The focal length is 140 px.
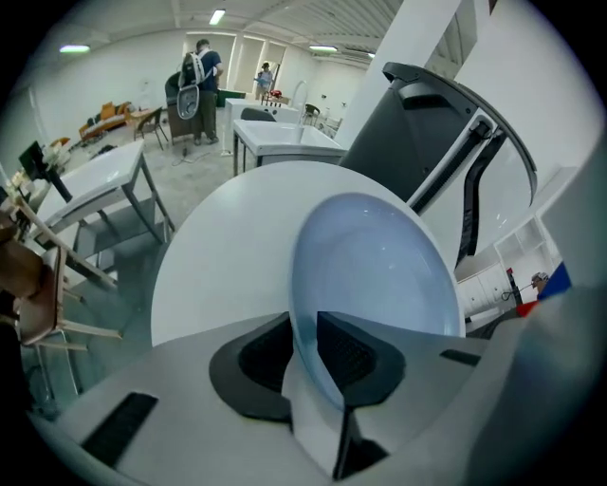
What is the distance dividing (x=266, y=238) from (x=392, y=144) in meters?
0.514

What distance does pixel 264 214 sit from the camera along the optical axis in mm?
158

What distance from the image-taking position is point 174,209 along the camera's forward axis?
106.0 cm

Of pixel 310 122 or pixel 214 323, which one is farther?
pixel 310 122

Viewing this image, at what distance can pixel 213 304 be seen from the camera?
0.319 ft

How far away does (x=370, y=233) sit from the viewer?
17.3cm

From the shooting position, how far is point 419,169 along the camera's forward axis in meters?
0.346

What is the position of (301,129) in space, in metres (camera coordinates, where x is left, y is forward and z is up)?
(0.015, 0.662, 0.614)

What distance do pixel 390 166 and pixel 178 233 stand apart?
1.870 feet

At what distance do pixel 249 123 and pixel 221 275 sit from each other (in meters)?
1.058

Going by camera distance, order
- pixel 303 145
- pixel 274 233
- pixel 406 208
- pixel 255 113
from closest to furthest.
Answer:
1. pixel 274 233
2. pixel 406 208
3. pixel 303 145
4. pixel 255 113

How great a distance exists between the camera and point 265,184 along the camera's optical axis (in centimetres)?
18.3

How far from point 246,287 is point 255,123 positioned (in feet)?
3.586

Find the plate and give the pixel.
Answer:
[375,266]

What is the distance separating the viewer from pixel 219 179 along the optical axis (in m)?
1.414

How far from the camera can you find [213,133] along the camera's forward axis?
1.732 m

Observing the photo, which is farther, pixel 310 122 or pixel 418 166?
pixel 310 122

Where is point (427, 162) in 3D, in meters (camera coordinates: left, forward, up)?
(-0.373, 0.321, 0.242)
